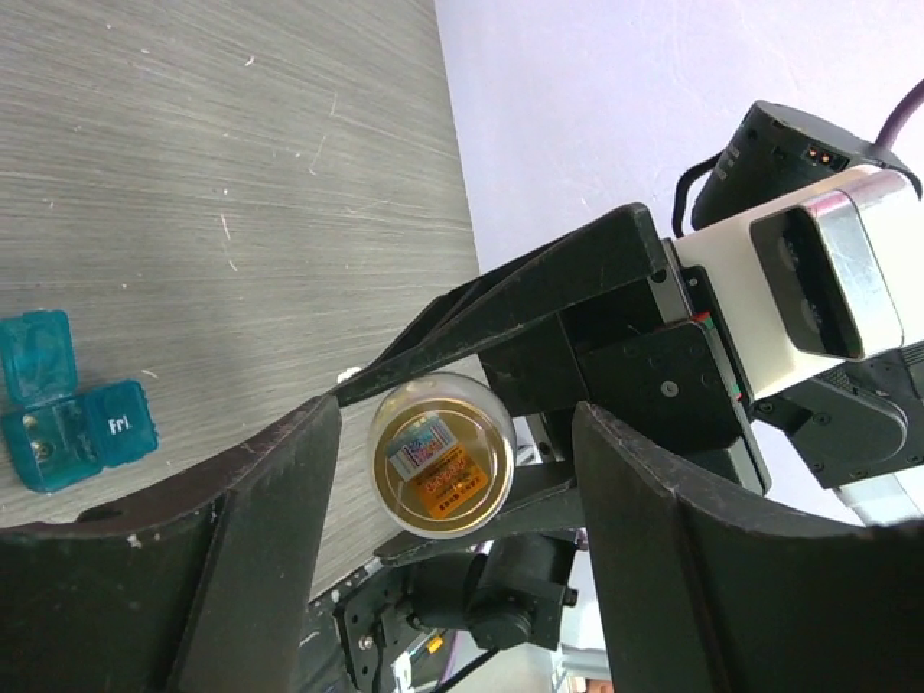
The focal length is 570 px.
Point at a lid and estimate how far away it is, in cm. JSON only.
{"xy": [36, 347], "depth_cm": 24.3}
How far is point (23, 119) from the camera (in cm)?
27.7
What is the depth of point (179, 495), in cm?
8.3
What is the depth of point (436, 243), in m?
0.619
